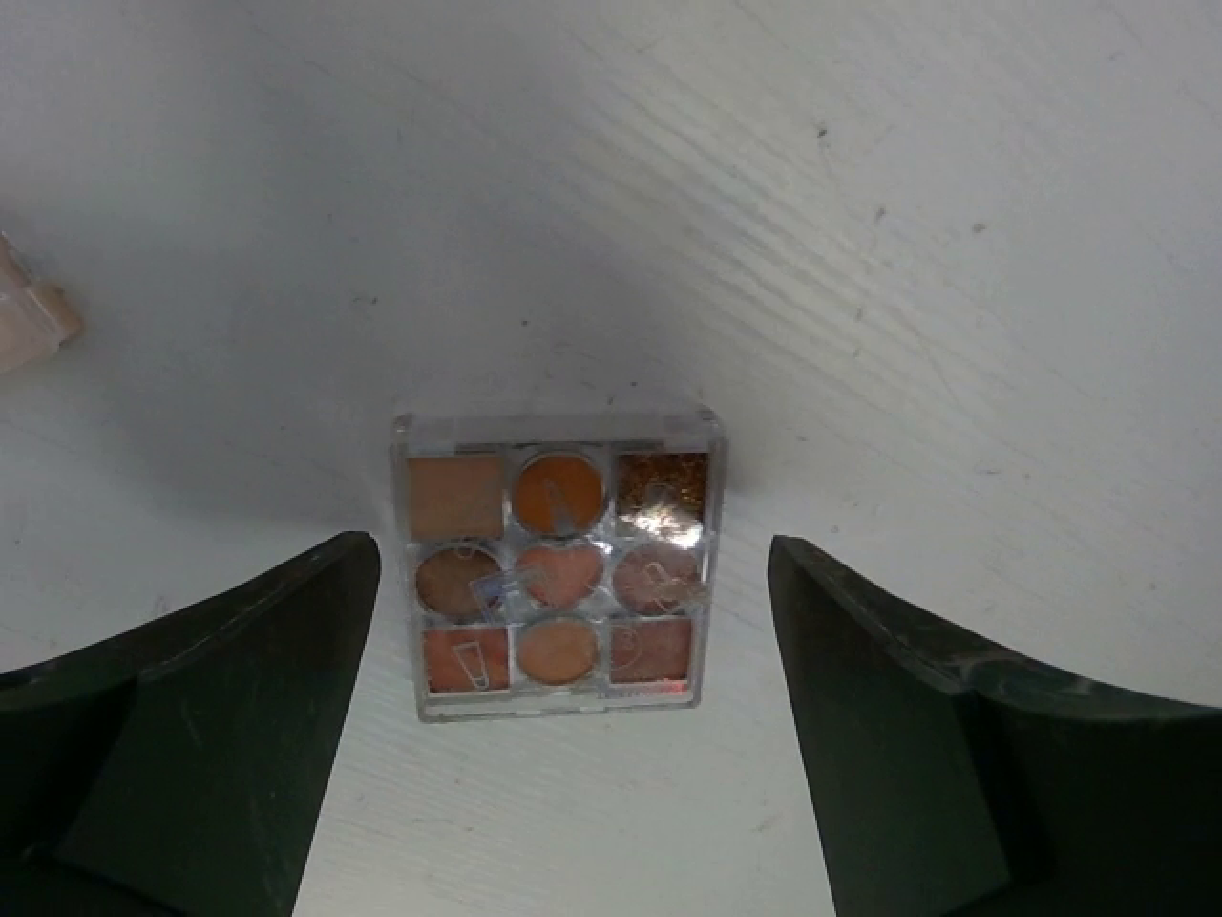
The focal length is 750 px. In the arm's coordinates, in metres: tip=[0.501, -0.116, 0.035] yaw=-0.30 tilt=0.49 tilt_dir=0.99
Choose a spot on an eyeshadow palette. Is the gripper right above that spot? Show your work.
Eyeshadow palette: at (558, 533)
Spot straight below the gripper: (565, 527)
Gap right in the picture ≈ -0.002 m
Gap up in the picture ≈ -0.002 m
Picture right, in the arm's axes = (cos(yaw), sin(yaw)) = (cos(-0.30), sin(-0.30)) = (0.955, -0.296)
Picture up, in the arm's axes = (-sin(yaw), cos(yaw)) = (0.296, 0.955)
Move = gap right × picture right + gap up × picture up = -0.002 × (0.955, -0.296) + (-0.002) × (0.296, 0.955) = (-0.003, -0.001) m
Goal = tip + move = (0.501, -0.116) + (-0.003, -0.001) = (0.498, -0.117) m
Distance to move = √((-0.003)² + (-0.001)²) = 0.003 m
Lined up (within 0.02 m)? 0.003 < 0.02, so yes
